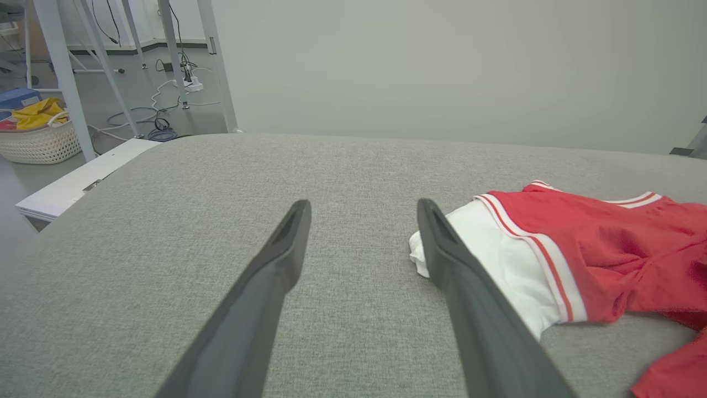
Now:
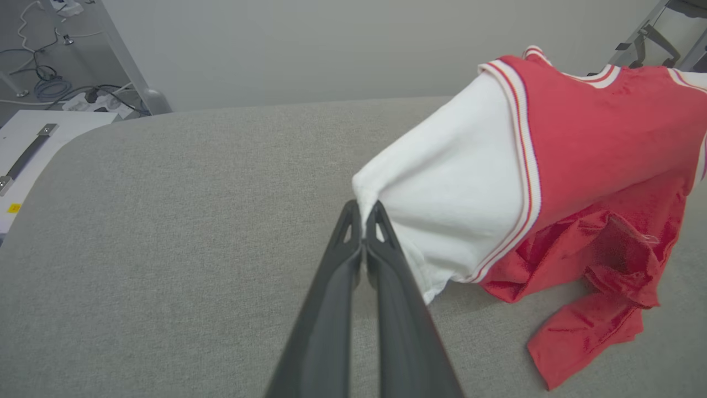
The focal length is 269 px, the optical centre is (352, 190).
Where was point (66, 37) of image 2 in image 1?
[185, 104]
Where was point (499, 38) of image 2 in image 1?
[567, 104]
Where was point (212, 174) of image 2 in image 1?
[274, 168]
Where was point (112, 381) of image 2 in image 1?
[106, 329]
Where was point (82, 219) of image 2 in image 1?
[148, 186]
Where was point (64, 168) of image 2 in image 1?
[151, 154]
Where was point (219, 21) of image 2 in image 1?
[306, 76]
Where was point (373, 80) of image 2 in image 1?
[435, 138]
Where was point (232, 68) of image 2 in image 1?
[309, 116]
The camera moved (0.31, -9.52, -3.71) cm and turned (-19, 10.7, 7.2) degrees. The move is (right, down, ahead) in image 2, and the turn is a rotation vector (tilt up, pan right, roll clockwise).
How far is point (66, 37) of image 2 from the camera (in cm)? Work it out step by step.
Match in image 1: (185, 104)
Lens distortion: too large to triangulate
Depth by eye ≈ 108.6 cm
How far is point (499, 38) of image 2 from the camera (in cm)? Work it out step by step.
Match in image 1: (567, 104)
Lens distortion: small
Corrected for the turn = (567, 104) rotated by (19, -10.7, -7.2) degrees = (507, -18)
Shift in y = -18 − 38 = -56 px
Pixels from centre = -18 − 190 = -208 px
Depth = (focal length × move down − pixels from centre × move ahead) / shift = (269 × (-9.52) − (-208) × (-3.71)) / (-56) = (-2560.88 − 771.68) / (-56) = -3332.56 / (-56) = 59.5 cm
